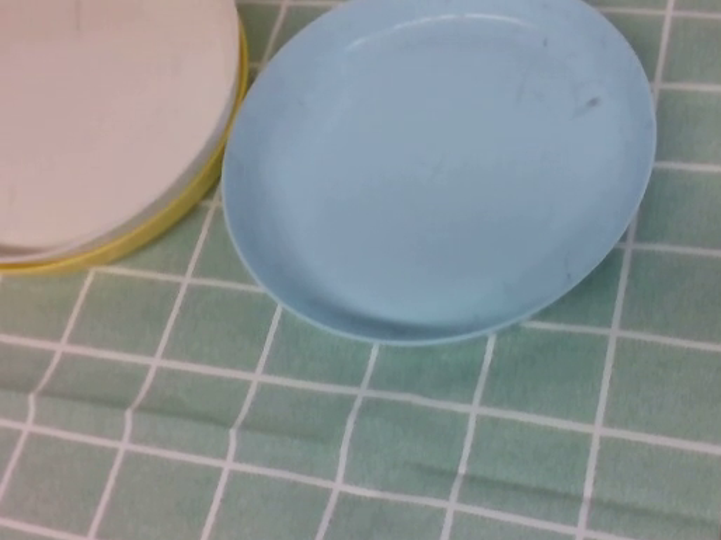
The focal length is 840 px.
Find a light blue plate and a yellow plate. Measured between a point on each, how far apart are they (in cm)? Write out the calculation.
Light blue plate: pixel (441, 153), depth ≈ 39.2 cm
Yellow plate: pixel (138, 237), depth ≈ 40.1 cm
Offset across the image ≈ 14.7 cm
Depth offset = 40.1 − 39.2 = 0.9 cm
Total distance = √(offset across the image² + depth offset²) = √(14.7² + 0.9²) = 14.7 cm
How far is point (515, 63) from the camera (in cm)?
40.3
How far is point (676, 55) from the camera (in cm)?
38.8
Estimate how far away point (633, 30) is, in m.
0.398
